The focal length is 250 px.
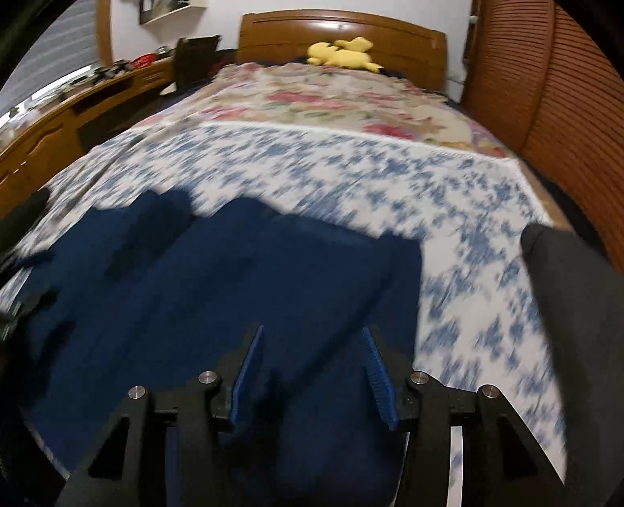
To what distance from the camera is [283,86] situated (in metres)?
0.963

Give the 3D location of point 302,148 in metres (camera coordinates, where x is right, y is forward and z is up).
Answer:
(-0.018, 0.431, 0.193)

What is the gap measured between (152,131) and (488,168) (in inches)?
32.86

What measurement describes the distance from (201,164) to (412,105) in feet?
2.832

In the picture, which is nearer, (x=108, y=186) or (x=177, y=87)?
(x=108, y=186)

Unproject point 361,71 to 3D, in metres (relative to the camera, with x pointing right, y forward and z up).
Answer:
(0.278, 1.146, 1.063)

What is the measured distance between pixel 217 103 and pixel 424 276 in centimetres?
88.3

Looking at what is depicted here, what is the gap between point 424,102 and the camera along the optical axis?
90.5 cm

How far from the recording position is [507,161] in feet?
1.343

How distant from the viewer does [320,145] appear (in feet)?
1.449

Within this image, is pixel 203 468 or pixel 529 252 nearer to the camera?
pixel 203 468

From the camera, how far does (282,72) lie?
1.125 m

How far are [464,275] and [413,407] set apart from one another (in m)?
0.231

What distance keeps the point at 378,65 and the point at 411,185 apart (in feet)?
4.266

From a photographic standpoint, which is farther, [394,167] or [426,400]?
[394,167]

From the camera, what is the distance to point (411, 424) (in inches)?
2.29

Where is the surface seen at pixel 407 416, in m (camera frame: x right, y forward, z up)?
(0.029, 0.059, -0.048)

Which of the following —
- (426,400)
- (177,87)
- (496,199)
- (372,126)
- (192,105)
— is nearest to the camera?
(426,400)

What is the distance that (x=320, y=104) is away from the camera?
71.6 cm

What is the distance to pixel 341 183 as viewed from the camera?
349 mm

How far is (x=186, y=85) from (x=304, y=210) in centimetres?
128.8

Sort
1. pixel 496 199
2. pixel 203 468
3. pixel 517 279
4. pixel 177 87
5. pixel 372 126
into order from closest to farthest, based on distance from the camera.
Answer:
pixel 203 468, pixel 517 279, pixel 496 199, pixel 372 126, pixel 177 87

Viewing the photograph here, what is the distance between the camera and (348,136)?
48.5 centimetres
